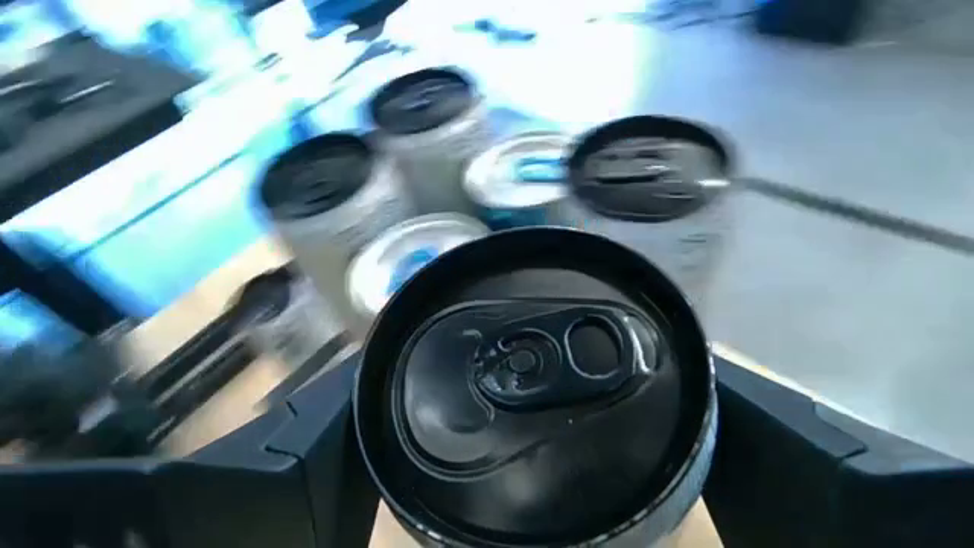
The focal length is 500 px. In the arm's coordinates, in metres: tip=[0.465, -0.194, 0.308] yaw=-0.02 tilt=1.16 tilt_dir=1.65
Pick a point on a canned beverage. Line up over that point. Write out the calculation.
Canned beverage: at (536, 401)
Where the gripper would land: (544, 357)
Offset right in the image ~ 0.002 m
Offset up in the image ~ -0.026 m
Image right, in the arm's axes = (cos(yaw), sin(yaw)) = (cos(-0.02), sin(-0.02)) = (1.000, -0.020)
Image up, in the arm's axes = (-sin(yaw), cos(yaw)) = (0.020, 1.000)
Move = offset right * image right + offset up * image up = 0.002 * (1.000, -0.020) + (-0.026) * (0.020, 1.000) = (0.001, -0.026) m
Goal = tip + move = (0.465, -0.194) + (0.001, -0.026) = (0.466, -0.220) m
Distance to move = sqrt(0.001**2 + (-0.026)**2) = 0.026 m
Lined up already (within 0.02 m)? 0.026 >= 0.02, so no
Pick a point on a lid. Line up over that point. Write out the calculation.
Lid: at (428, 96)
Where the gripper would land: (544, 357)
Offset right in the image ~ -0.041 m
Offset up in the image ~ 0.145 m
Image right, in the arm's axes = (cos(yaw), sin(yaw)) = (cos(-0.02), sin(-0.02)) = (1.000, -0.020)
Image up, in the arm's axes = (-sin(yaw), cos(yaw)) = (0.020, 1.000)
Move = offset right * image right + offset up * image up = -0.041 * (1.000, -0.020) + 0.145 * (0.020, 1.000) = (-0.038, 0.146) m
Goal = tip + move = (0.465, -0.194) + (-0.038, 0.146) = (0.427, -0.048) m
Distance to move = sqrt((-0.038)**2 + 0.146**2) = 0.151 m
Lined up already (within 0.02 m)? 0.151 >= 0.02, so no
